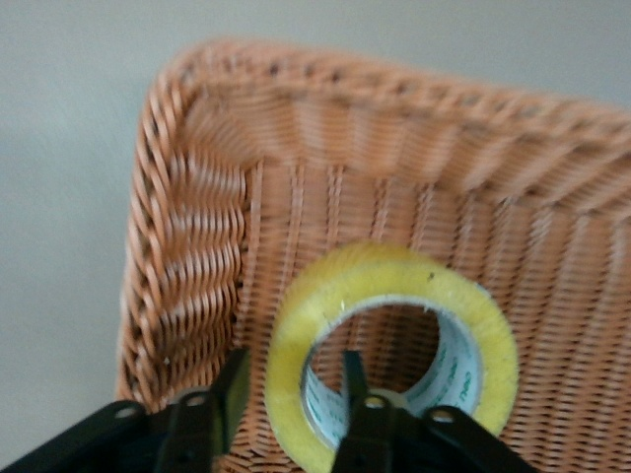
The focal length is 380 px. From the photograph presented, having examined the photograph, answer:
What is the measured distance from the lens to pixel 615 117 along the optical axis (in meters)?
0.15

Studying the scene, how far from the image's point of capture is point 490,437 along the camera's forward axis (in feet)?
0.33

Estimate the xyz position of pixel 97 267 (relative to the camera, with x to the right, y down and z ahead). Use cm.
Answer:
(-12.3, 1.5, 21.1)

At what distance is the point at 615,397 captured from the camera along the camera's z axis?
0.23m

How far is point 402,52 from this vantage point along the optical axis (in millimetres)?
197

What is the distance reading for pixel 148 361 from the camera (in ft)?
0.51

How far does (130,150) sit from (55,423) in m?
0.17

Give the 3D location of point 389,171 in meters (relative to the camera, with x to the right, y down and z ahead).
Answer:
(0.037, -0.036, 0.200)

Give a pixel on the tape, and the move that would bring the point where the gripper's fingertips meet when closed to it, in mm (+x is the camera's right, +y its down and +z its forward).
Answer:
(394,287), offset (41, -43, -8)

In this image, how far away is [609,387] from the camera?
22.9cm

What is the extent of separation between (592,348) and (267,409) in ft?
0.64

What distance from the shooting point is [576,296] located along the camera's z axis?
218mm

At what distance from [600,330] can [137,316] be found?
0.25 m

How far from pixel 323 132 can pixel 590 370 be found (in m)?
0.21

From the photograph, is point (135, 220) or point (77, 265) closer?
point (135, 220)

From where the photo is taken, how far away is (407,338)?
0.22 m

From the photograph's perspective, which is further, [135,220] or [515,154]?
[515,154]

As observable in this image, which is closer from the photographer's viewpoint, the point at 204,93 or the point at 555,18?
the point at 204,93
